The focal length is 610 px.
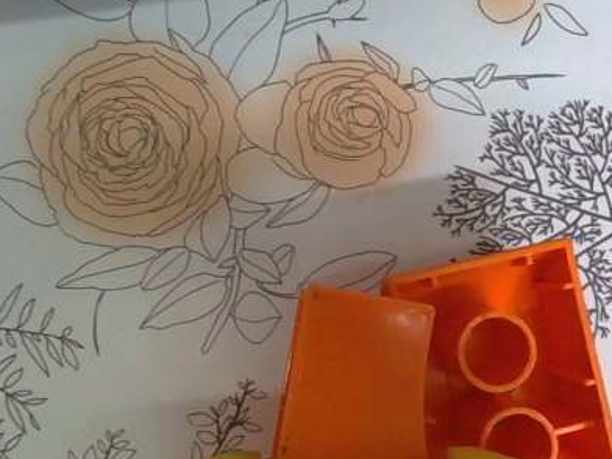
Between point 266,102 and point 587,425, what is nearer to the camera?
point 587,425

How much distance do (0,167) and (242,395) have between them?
0.06m

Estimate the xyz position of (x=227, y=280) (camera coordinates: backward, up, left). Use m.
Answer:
(-0.118, -0.010, 0.015)

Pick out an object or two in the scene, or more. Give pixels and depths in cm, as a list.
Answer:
- orange lego [523, 348]: 9.7 cm

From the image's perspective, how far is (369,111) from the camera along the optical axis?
0.12 m

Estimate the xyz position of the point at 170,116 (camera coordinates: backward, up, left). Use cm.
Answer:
(-12.0, 2.2, 2.6)

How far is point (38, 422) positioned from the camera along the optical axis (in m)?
0.12

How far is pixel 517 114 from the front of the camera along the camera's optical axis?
0.400ft

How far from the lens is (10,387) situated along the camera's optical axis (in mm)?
115

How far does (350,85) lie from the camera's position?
0.12 m

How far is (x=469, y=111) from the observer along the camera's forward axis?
122 mm

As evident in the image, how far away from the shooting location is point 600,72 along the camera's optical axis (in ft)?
0.40

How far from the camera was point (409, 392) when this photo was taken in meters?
0.09

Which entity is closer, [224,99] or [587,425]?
[587,425]

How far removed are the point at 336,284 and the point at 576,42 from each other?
70 mm

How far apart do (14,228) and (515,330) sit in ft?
0.31
